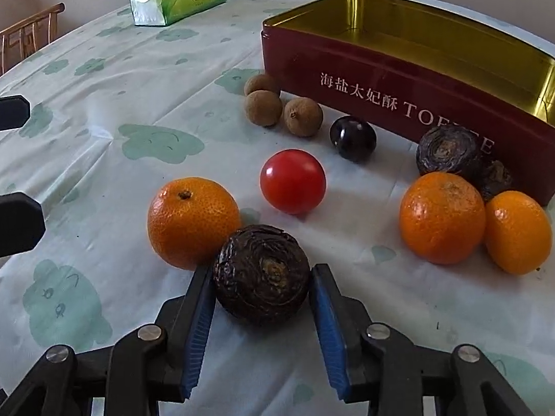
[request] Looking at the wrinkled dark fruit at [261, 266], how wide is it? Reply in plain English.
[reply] Maybe 0.036 m.
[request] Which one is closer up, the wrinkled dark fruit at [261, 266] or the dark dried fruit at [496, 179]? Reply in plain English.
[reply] The wrinkled dark fruit, it seems.
